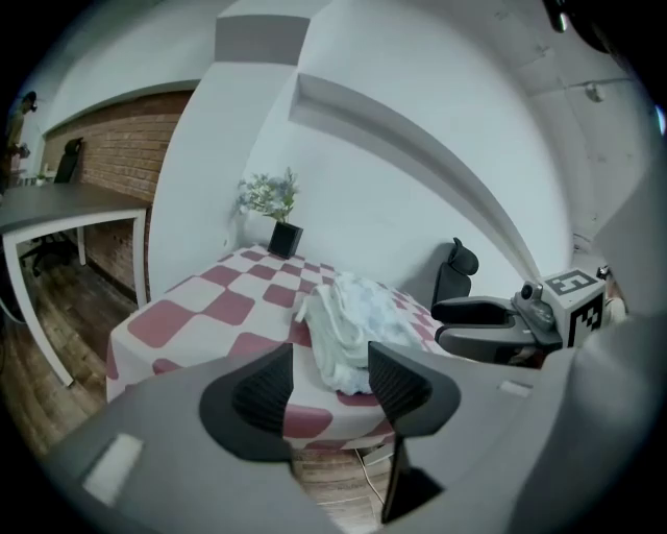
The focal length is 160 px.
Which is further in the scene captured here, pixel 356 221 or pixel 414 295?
pixel 414 295

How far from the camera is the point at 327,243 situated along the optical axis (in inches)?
29.40

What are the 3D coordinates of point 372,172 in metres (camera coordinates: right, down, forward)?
(0.188, -0.446, 0.672)

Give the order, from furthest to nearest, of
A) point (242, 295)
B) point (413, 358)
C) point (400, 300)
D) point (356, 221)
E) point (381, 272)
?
point (381, 272) > point (356, 221) > point (400, 300) > point (242, 295) > point (413, 358)

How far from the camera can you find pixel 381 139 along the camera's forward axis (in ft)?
2.04

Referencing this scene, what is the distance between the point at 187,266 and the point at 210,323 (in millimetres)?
535

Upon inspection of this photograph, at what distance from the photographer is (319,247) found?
74.9 centimetres

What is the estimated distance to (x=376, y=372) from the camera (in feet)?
0.32

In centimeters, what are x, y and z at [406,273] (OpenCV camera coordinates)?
(42.3, 4.4, 85.0)

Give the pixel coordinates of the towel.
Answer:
(348, 322)

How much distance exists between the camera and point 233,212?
0.49m

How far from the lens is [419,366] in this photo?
68mm

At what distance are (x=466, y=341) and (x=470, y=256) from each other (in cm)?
98.1

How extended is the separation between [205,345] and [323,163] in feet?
2.47

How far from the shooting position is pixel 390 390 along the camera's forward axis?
81mm

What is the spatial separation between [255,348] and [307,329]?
0.10 metres

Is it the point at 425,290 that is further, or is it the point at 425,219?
the point at 425,290

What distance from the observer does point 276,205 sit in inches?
16.90
